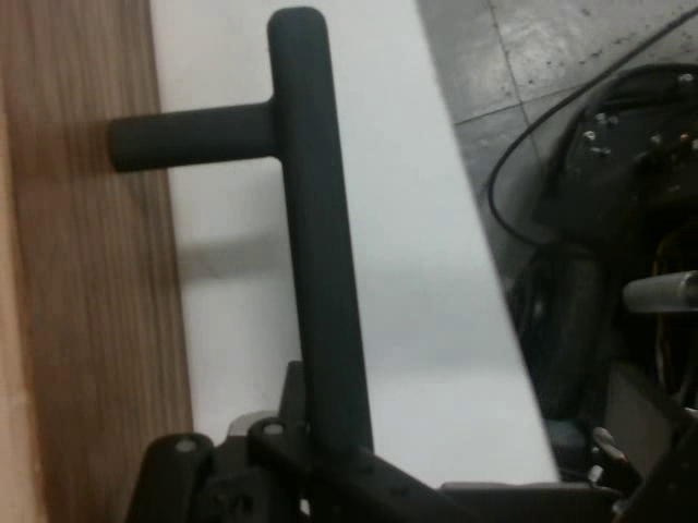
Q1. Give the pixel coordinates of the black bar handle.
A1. (312, 217)

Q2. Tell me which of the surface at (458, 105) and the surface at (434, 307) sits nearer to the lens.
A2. the surface at (434, 307)

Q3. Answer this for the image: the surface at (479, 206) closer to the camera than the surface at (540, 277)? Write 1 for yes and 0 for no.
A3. 0

